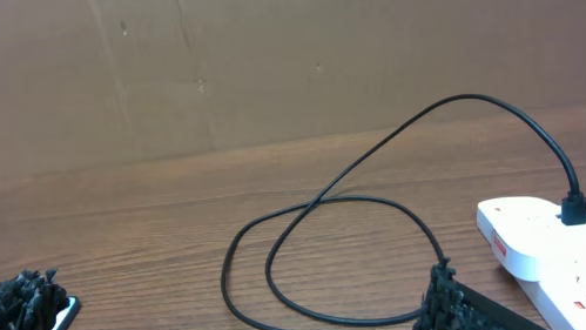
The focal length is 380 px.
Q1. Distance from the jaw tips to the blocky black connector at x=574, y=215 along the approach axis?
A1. 14.8cm

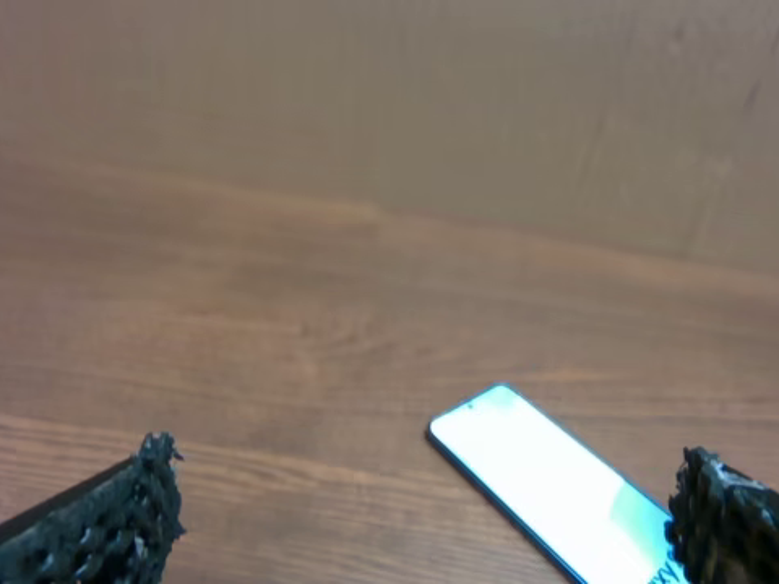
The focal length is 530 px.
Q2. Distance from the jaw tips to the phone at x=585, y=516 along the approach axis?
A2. 13.2cm

